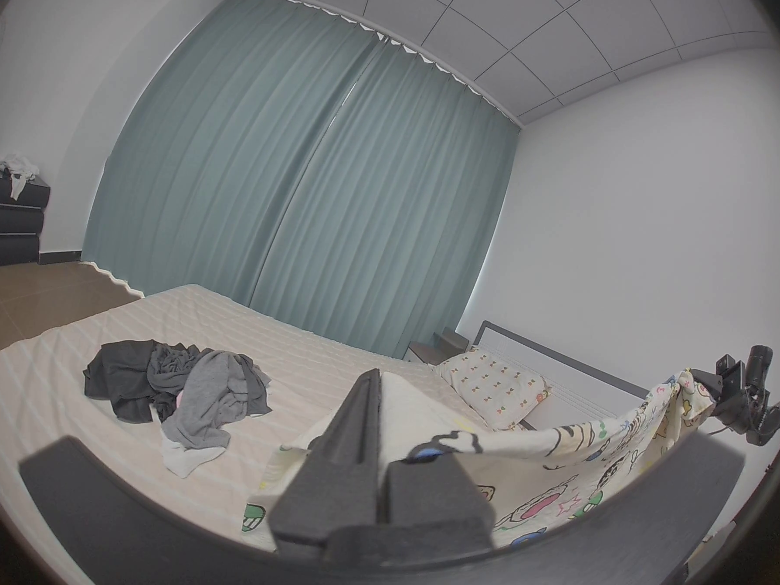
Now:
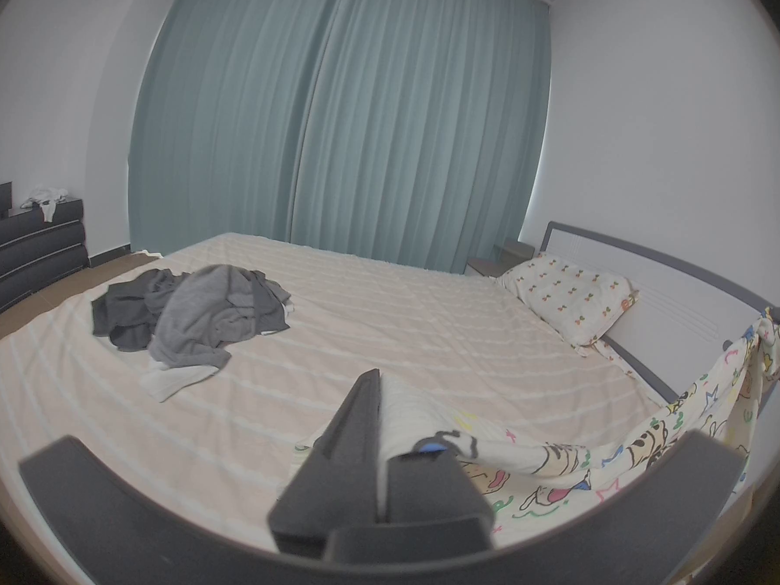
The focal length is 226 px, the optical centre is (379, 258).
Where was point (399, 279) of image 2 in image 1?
[353, 364]
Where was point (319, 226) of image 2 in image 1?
[281, 296]
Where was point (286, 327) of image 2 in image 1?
[269, 409]
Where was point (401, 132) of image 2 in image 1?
[372, 227]
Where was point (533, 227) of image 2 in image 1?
[469, 322]
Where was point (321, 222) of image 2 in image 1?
[283, 293]
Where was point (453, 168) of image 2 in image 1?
[410, 265]
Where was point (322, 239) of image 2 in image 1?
[280, 309]
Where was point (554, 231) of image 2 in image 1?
[487, 329]
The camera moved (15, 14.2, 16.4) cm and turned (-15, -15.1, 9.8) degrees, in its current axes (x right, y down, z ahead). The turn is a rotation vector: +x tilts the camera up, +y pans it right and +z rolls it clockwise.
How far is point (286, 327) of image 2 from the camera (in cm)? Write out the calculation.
Match in image 1: (269, 409)
Lens distortion: too large to triangulate
Depth by eye: about 54.8 cm
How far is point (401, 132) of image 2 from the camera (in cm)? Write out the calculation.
Match in image 1: (372, 227)
Lens distortion: too large to triangulate
Depth by eye: about 133.1 cm
